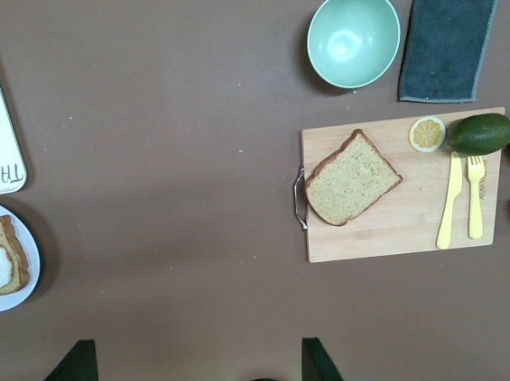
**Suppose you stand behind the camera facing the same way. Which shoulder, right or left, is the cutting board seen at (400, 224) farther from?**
left

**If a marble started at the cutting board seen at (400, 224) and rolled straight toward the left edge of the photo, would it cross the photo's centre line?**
yes

